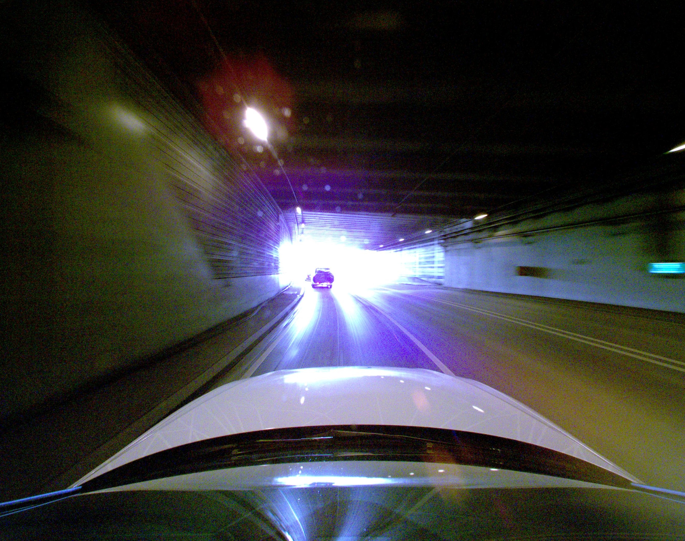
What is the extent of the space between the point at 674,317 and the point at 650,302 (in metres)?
2.01

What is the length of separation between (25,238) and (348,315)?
714cm

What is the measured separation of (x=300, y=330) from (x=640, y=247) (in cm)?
1154

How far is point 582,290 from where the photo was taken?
34.8ft

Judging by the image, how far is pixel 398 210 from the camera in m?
15.6

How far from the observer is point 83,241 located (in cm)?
315

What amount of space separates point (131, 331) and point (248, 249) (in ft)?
18.7

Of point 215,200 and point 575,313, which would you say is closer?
point 215,200

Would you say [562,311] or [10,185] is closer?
[10,185]

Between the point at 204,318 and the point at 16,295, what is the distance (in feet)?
12.2

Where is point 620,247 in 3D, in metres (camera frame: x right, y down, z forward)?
(9.87, -0.78, 9.26)

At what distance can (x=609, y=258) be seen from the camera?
9.61 metres

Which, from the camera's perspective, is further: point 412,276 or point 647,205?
point 412,276

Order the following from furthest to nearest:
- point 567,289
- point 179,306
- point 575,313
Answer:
point 567,289 > point 575,313 > point 179,306

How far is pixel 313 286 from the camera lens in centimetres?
2248

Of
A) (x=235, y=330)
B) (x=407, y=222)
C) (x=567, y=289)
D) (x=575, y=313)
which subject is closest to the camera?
(x=235, y=330)

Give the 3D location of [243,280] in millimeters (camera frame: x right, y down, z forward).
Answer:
(-3540, 383, 8689)

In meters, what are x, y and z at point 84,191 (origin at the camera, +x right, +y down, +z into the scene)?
(-3.26, -0.95, 3.17)

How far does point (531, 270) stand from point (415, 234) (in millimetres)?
13300

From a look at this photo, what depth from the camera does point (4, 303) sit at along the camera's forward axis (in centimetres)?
243

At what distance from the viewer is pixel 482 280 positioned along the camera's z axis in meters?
17.0

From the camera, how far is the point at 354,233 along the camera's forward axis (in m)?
26.1

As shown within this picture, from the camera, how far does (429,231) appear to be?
22.1 meters
